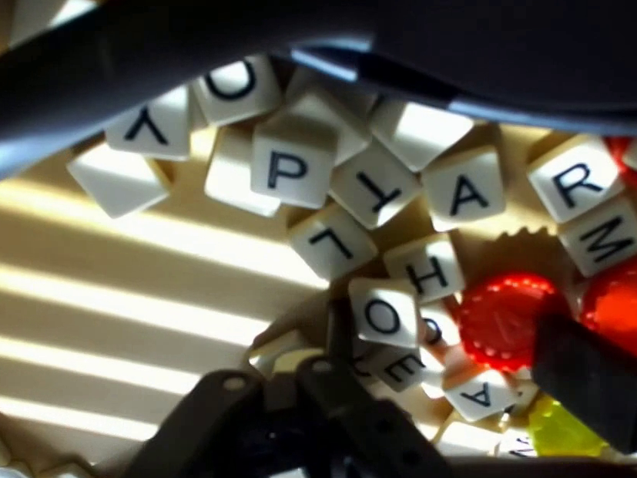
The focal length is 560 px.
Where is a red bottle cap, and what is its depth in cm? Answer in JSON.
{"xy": [504, 306], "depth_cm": 15.6}
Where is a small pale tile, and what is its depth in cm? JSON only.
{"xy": [575, 180], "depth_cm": 13.8}
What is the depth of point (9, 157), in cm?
9.8
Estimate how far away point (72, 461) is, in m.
0.211
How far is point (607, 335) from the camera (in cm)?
16.0
